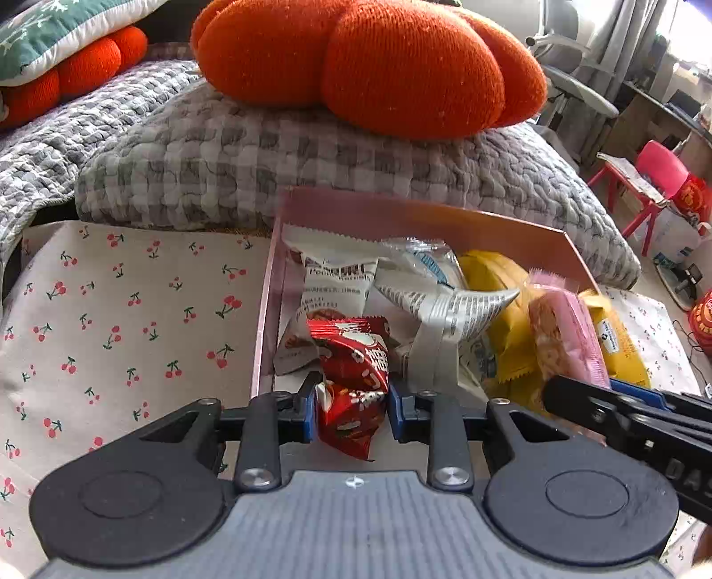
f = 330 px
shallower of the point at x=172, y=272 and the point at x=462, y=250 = The point at x=172, y=272.
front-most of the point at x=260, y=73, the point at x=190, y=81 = The point at x=260, y=73.
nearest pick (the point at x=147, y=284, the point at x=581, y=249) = The point at x=147, y=284.
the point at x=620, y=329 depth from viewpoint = 158 mm.
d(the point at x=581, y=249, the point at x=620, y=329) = 156 mm.
